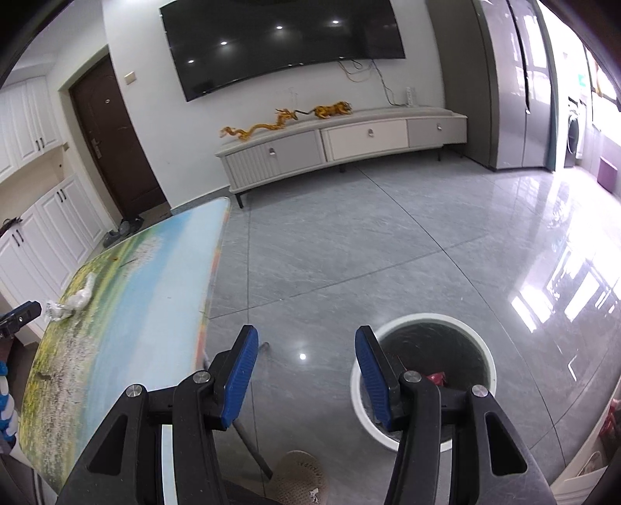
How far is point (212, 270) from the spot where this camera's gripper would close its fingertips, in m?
0.217

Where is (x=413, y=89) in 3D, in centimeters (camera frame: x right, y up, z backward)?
(82.6, 140.9, -132.1)

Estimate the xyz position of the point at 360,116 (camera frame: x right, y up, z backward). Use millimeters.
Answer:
(340, 976, -1256)

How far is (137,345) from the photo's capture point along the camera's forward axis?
0.232 metres

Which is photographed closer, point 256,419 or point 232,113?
point 256,419

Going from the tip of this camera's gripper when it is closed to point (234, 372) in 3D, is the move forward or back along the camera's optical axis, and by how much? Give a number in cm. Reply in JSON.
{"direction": "back", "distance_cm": 4.4}

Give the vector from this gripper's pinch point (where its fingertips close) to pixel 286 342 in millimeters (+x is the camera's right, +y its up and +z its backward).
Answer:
(-66, -187, -599)

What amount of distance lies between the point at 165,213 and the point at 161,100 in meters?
1.099

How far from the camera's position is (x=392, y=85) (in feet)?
4.313

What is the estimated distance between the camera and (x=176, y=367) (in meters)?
0.201

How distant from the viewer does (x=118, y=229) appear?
79.84 inches

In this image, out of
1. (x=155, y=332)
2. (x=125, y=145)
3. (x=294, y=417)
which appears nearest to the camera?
(x=155, y=332)

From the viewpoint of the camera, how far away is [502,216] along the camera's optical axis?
92.7 centimetres

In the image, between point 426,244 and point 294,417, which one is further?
point 426,244

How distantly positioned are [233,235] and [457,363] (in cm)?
120.2

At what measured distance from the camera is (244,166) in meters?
1.326

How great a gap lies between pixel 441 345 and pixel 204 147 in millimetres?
1760

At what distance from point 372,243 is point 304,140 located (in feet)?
2.614

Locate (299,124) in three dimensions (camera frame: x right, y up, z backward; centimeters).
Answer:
(-5.0, 92.6, -131.2)

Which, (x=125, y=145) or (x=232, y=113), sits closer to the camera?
(x=232, y=113)

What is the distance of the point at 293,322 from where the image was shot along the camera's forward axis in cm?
77.8

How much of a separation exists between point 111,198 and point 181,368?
9.425ft

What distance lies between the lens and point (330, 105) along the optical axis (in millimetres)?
1389

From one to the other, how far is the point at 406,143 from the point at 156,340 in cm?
173.4

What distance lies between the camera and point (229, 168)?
51.63 inches

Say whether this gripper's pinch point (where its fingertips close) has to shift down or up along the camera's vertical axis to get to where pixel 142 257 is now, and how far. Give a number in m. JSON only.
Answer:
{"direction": "up", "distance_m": 0.062}

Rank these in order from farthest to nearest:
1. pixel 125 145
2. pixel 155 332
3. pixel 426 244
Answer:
pixel 125 145 > pixel 426 244 > pixel 155 332
